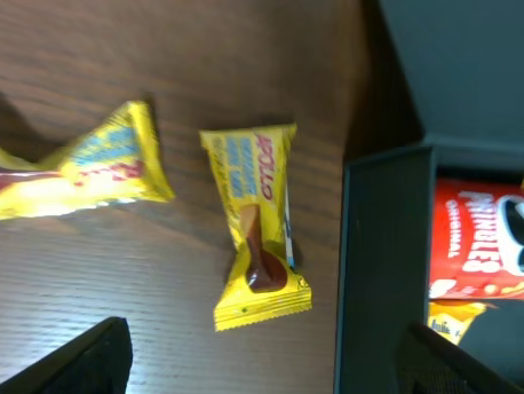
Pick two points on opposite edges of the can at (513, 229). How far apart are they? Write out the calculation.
True size ~ 5.7 cm
Endpoints: (511, 298), (515, 185)
Size in pixels = sqrt((515 - 511)**2 + (298 - 185)**2) = 113 px
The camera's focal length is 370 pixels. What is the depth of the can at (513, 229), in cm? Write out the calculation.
Distance from the camera = focal length * true size / size in pixels = 370 * 5.7 / 113 = 18.7 cm
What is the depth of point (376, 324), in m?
0.194
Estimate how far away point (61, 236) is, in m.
0.201
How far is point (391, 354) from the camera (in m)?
0.178
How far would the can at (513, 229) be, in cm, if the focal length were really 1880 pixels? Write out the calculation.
Distance from the camera = focal length * true size / size in pixels = 1880 * 5.7 / 113 = 94.8 cm
